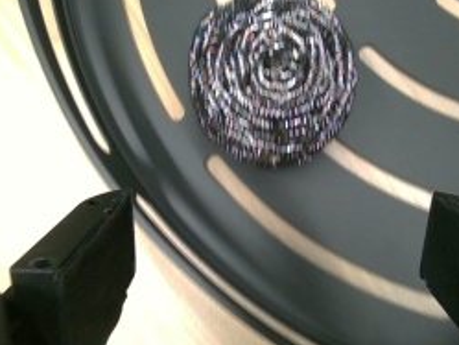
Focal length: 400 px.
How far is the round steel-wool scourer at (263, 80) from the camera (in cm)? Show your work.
True size ≈ 5.7 cm
Edges: (193, 92), (354, 65)
Apparent size = sqrt((354 - 193)^2 + (92 - 65)^2) = 163 px
Depth = focal length * true size / apparent size = 400 * 5.7 / 163 = 14.0 cm
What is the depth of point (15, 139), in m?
0.18
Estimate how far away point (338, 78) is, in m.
0.14
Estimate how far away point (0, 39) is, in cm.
18.2
